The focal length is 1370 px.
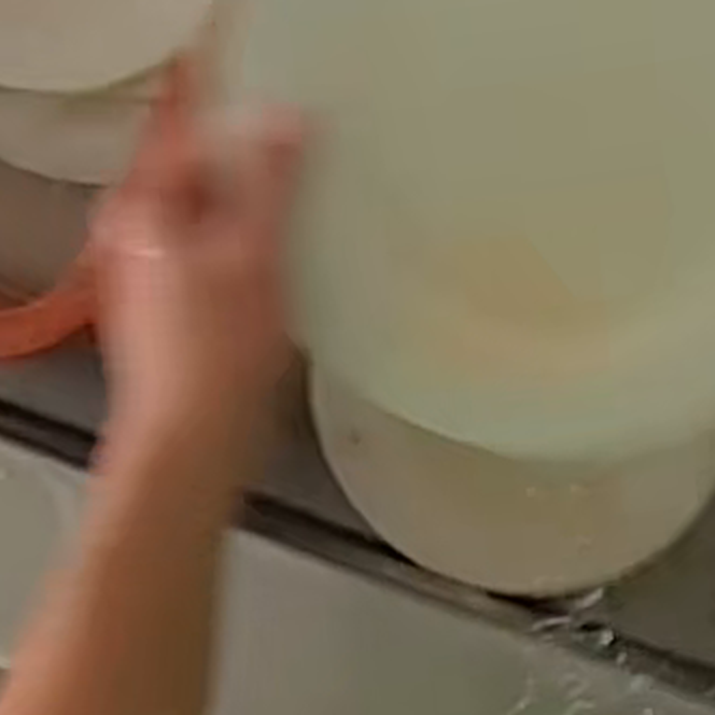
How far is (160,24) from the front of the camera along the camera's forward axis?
2.548 feet

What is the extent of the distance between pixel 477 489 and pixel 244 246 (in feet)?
1.095

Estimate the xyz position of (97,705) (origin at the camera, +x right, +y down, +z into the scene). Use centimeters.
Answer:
(-8.4, 11.4, 45.3)

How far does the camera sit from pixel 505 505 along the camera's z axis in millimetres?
770

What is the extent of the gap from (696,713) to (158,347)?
0.938ft

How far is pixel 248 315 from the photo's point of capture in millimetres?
476

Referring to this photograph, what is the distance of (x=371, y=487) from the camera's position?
78.5 cm

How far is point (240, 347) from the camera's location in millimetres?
476

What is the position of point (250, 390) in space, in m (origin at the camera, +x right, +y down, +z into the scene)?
(-0.036, 0.012, 0.481)

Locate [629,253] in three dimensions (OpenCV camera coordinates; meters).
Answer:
(0.124, -0.047, 0.620)

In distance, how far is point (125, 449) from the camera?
0.466 meters

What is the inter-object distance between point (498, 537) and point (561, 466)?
54mm

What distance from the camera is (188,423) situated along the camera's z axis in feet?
1.544

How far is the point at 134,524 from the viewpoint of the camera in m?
0.464

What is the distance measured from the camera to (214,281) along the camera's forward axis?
47.3cm
